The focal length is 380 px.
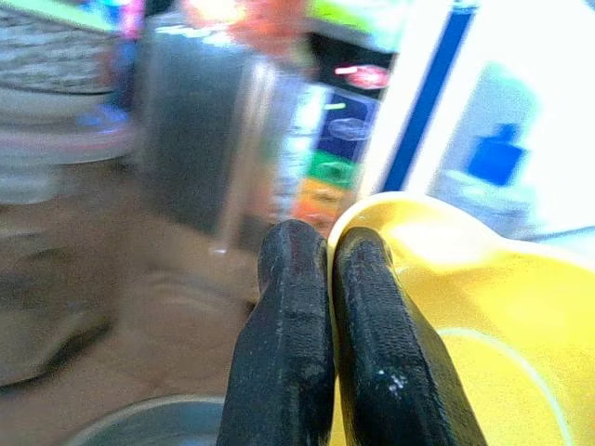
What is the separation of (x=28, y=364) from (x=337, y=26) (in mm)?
260

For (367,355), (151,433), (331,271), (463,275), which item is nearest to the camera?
(367,355)

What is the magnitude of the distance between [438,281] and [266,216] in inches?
6.56

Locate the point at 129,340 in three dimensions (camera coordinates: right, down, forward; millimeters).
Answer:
(-112, 78, 246)

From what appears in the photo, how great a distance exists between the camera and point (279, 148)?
0.251 m

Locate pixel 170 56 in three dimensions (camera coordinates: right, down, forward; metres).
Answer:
(-0.062, -0.081, 0.181)

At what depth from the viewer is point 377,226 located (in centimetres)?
10.9

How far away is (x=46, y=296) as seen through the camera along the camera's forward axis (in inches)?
7.72

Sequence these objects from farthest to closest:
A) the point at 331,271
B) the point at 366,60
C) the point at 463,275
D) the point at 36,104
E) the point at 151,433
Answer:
the point at 366,60 → the point at 151,433 → the point at 36,104 → the point at 463,275 → the point at 331,271

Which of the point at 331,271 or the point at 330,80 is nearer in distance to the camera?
the point at 331,271

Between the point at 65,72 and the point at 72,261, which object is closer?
the point at 65,72

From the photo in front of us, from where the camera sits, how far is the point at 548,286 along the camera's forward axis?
0.349 feet

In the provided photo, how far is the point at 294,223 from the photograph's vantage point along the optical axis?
0.099m

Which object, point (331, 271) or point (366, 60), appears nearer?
point (331, 271)

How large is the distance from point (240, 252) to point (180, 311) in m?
0.057

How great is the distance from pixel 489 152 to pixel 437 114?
0.043m

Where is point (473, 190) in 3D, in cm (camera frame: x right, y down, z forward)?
(10.9, -2.0, 23.3)

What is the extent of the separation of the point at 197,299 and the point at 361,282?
0.210 metres

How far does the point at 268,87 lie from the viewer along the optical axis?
0.216 meters

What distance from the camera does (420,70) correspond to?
218 mm

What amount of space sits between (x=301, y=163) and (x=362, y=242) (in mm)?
170

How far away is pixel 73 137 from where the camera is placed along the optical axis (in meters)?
0.181

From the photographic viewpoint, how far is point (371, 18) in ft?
0.710
